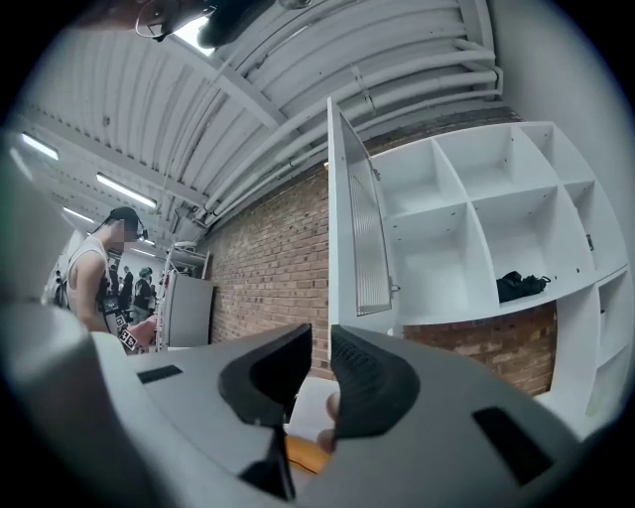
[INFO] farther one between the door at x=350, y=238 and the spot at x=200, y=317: the spot at x=200, y=317
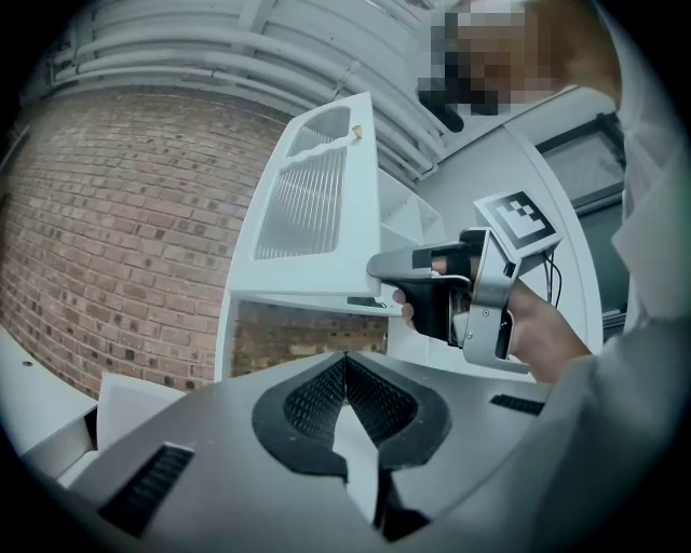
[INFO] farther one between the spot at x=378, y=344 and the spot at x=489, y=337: the spot at x=378, y=344
